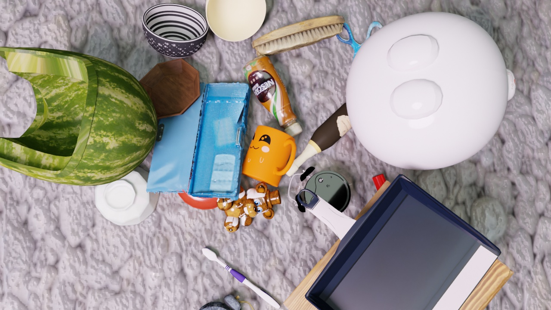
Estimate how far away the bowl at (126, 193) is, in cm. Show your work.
Opposite edges: (104, 217), (158, 193)
True size ≈ 11.0 cm
Apparent size = sqrt((158 - 104)^2 + (217 - 193)^2) = 59 px
Focal length ≈ 390 px
Depth = focal length * true size / apparent size = 390 * 11.0 / 59 = 72.7 cm
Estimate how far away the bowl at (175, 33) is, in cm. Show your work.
Opposite edges: (142, 28), (208, 28)
True size ≈ 12.7 cm
Apparent size = 208 - 142 = 66 px
Depth = focal length * true size / apparent size = 390 * 12.7 / 66 = 75.0 cm
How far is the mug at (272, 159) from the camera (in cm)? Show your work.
Opposite edges: (280, 130), (260, 181)
True size ≈ 10.3 cm
Apparent size = sqrt((280 - 260)^2 + (181 - 130)^2) = 55 px
Depth = focal length * true size / apparent size = 390 * 10.3 / 55 = 73.0 cm
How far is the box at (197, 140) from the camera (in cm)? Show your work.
Opposite edges: (201, 84), (200, 197)
True size ≈ 21.2 cm
Apparent size = sqrt((201 - 200)^2 + (197 - 84)^2) = 113 px
Depth = focal length * true size / apparent size = 390 * 21.2 / 113 = 73.2 cm
